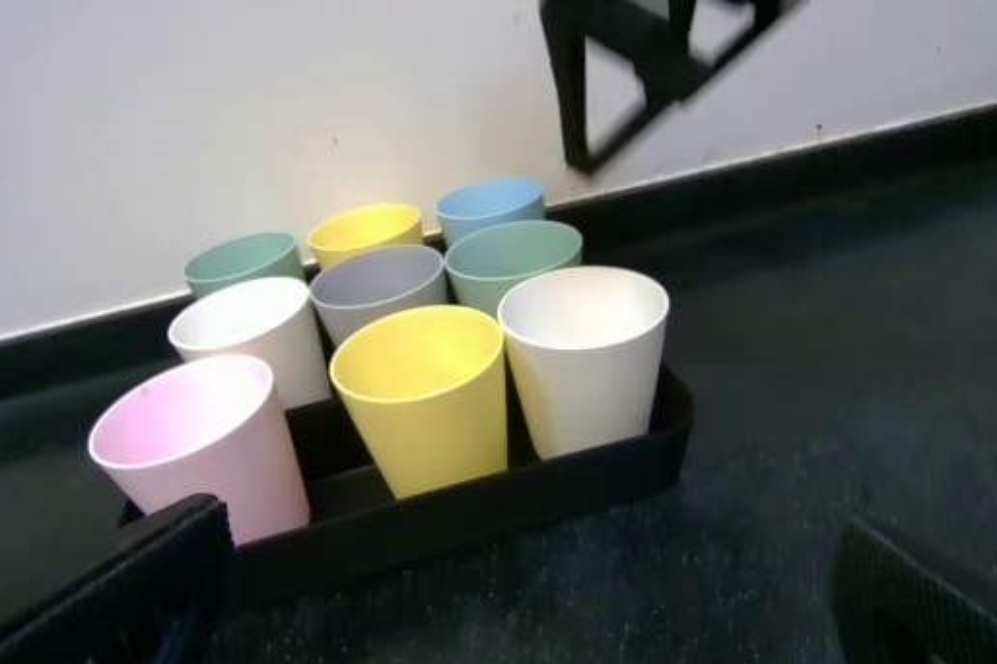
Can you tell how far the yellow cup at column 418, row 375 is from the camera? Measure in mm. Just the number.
312

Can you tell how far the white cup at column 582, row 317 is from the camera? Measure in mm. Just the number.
308

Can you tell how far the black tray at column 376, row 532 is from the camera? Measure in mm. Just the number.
272

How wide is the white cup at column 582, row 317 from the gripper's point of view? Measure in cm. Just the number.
6.6

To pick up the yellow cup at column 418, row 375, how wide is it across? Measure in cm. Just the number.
6.6

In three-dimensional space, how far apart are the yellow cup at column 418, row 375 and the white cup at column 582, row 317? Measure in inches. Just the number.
3.3

